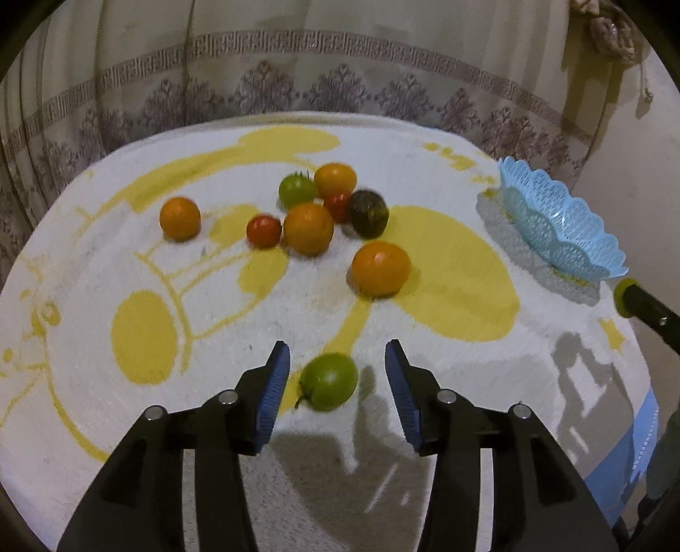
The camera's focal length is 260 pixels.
From the camera, how far is the white towel at (126,263) (cm)?
16.8 cm
From the camera, how far is point (437,293) (cm)?
18.8 cm
Looking at this photo, would you say point (296,68) is nearer to the camera than point (146,402)?
no
In this picture, how far from the camera is the lone orange fruit at (179,218) (cm)?
18.0 cm
Find the distance between the light green tomato at (329,382) and the camera. Report lengths in cm.
11.8 cm
